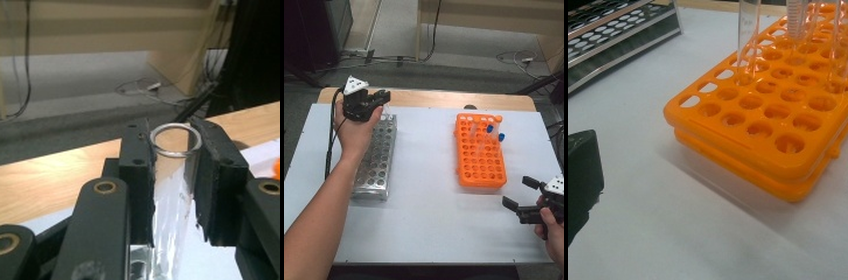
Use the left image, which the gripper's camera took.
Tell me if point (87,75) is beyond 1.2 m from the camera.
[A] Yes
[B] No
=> [A]
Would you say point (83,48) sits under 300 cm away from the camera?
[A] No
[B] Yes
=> [B]
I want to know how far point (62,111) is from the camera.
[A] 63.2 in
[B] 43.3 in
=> [A]
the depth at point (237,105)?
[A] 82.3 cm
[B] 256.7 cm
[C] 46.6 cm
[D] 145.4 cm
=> [D]
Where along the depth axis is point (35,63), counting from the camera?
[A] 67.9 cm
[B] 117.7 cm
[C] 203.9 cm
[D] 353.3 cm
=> [C]
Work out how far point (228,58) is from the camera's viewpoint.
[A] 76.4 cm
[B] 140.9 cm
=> [B]
